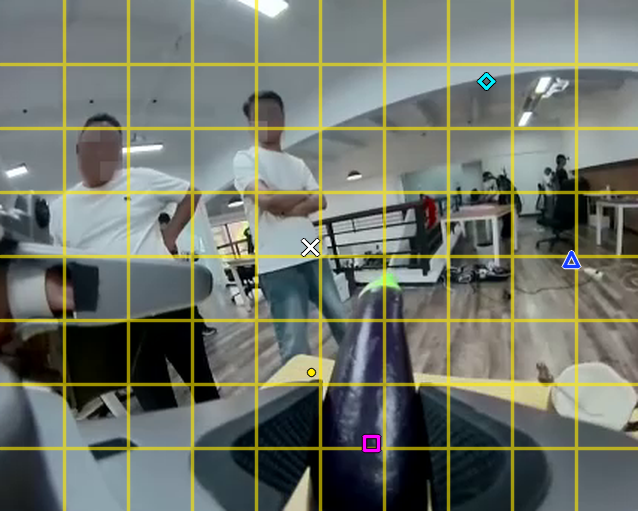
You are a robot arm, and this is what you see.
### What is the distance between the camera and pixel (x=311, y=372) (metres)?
0.40 m

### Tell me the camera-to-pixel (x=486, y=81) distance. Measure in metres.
1.49 m

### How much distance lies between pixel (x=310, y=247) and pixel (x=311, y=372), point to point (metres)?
0.74 m

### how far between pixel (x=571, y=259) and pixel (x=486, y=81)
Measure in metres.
2.36 m

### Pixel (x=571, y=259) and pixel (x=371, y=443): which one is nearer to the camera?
pixel (x=371, y=443)

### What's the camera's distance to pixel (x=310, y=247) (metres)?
1.09 m

